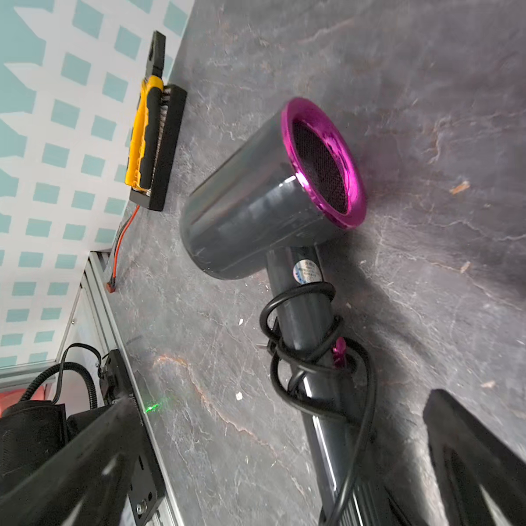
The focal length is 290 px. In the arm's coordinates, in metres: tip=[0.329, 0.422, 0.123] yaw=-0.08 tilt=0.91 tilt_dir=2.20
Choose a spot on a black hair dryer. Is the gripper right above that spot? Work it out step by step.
Black hair dryer: pixel (282, 198)
Going straight down, the gripper lands at: (377, 380)
Error right in the image ≈ -0.025 m
Error up in the image ≈ 0.086 m
Image right, in the arm's axes = (cos(yaw), sin(yaw)) = (cos(-0.08), sin(-0.08)) = (0.997, -0.080)
Image up, in the arm's axes = (-sin(yaw), cos(yaw)) = (0.080, 0.997)
Move = error right × image right + error up × image up = -0.025 × (0.997, -0.080) + 0.086 × (0.080, 0.997) = (-0.018, 0.088) m
New position = tip + move = (0.329, 0.422) + (-0.018, 0.088) = (0.311, 0.510) m
Length of the move = √((-0.018)² + 0.088²) = 0.090 m
Lined up (within 0.02 m)? 0.090 ≥ 0.02, so no
